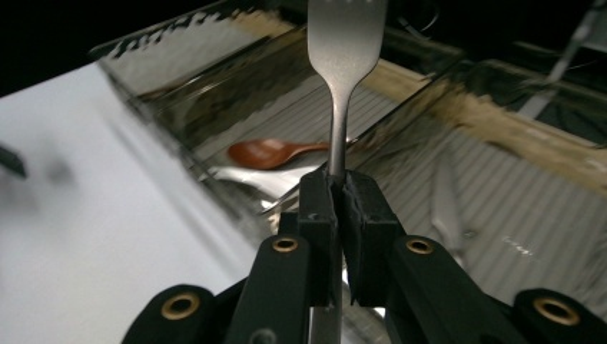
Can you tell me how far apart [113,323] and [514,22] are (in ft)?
4.85

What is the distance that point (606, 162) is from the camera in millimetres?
270

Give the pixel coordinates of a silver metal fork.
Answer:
[345,43]

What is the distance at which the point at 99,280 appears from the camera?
9.98 inches

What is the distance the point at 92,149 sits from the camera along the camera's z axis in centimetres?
36.4

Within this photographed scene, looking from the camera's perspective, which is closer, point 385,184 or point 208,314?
point 208,314

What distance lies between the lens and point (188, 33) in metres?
0.43

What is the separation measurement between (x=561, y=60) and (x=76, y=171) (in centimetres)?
160.7

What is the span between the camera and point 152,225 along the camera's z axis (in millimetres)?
285

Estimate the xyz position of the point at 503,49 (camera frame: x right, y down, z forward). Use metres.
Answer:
(0.805, -0.493, 1.243)

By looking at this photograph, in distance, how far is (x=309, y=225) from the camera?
74mm

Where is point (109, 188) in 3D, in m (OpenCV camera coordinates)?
(-0.201, 0.017, 0.321)

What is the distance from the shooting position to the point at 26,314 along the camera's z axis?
0.787ft

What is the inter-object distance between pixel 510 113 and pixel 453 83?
6.3cm

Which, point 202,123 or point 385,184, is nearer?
point 385,184

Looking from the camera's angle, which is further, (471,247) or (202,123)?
(202,123)

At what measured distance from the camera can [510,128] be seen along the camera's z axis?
12.06 inches

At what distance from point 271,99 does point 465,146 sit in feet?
0.73
